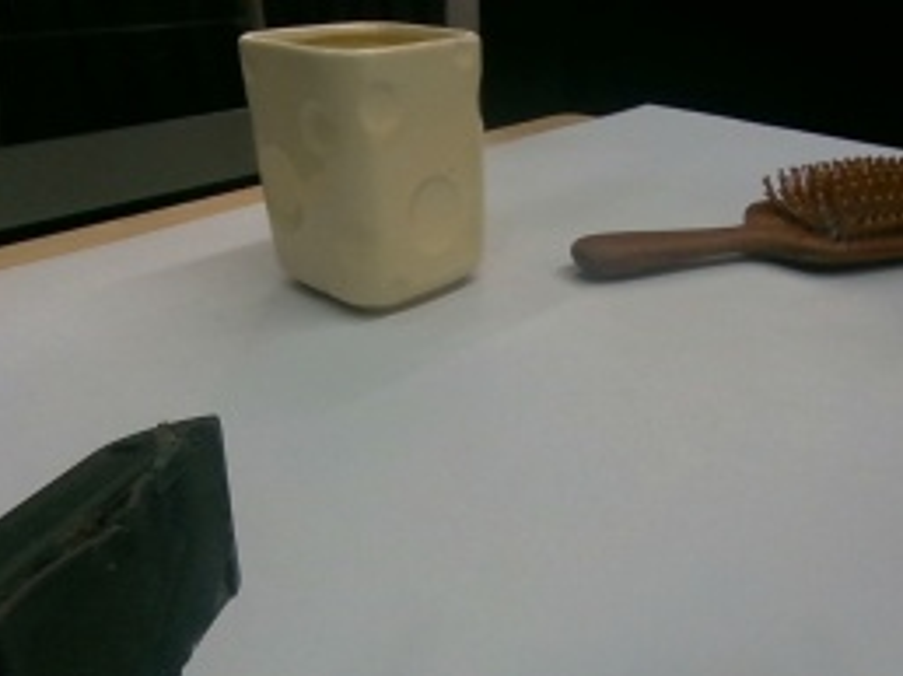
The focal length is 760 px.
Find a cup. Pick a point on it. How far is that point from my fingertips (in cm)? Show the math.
Where the fingertips would meet: at (600, 471), depth ≈ 11.4 cm
Cup: at (362, 89), depth ≈ 28.9 cm
Forward = object depth - fingertip depth = 28.9 - 11.4 = 17.5 cm
Right of the fingertips ≈ -7.6 cm
Down from the fingertips ≈ -13.4 cm
Straight-line distance = √(forward² + right² + down²) = √(17.5² + (-7.6)² + (-13.4)²) = 23.3 cm
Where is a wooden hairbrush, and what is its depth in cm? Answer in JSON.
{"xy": [873, 208], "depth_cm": 40.0}
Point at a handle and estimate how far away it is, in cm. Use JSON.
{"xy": [624, 253], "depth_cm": 37.8}
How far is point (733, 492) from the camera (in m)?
0.244
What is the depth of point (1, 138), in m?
1.453
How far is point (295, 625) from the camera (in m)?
0.196
